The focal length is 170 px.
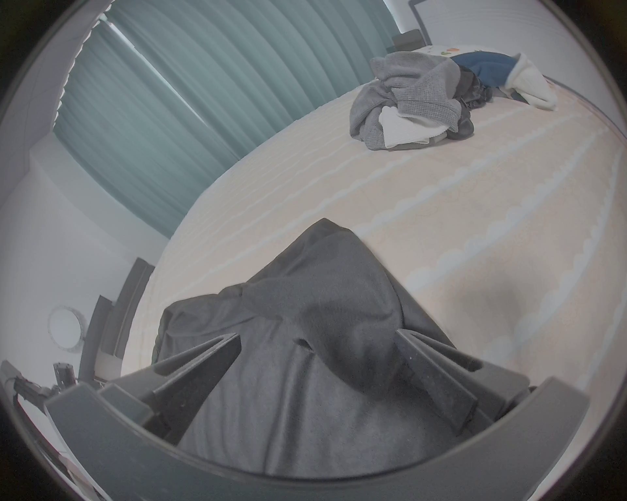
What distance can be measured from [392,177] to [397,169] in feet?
0.059

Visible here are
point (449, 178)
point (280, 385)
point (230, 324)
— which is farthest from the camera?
point (230, 324)

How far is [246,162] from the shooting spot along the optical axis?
2.736ft

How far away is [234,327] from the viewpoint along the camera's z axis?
188 millimetres

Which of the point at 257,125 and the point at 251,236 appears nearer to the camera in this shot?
the point at 251,236

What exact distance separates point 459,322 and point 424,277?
44mm

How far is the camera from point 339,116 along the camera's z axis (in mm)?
478

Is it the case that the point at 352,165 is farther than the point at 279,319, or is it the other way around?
the point at 352,165

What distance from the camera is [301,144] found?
474 millimetres

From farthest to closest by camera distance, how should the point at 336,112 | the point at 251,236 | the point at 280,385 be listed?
1. the point at 336,112
2. the point at 251,236
3. the point at 280,385

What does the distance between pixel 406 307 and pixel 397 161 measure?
0.653 feet

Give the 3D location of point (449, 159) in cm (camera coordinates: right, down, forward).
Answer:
(17.3, -11.6, 16.1)

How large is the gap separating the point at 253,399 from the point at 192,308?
0.662 ft

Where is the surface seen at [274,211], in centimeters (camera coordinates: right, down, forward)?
(-6.9, -7.1, 29.8)

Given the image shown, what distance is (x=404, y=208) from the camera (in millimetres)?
162

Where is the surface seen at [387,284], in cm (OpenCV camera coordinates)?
(5.4, 2.4, 11.6)

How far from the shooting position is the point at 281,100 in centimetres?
101.7

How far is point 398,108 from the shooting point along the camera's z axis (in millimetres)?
184

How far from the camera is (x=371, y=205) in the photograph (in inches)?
7.40

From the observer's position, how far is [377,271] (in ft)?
0.399

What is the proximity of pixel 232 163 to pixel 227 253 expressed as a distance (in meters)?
1.457

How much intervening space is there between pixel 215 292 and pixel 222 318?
73 millimetres

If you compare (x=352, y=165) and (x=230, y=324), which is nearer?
(x=230, y=324)
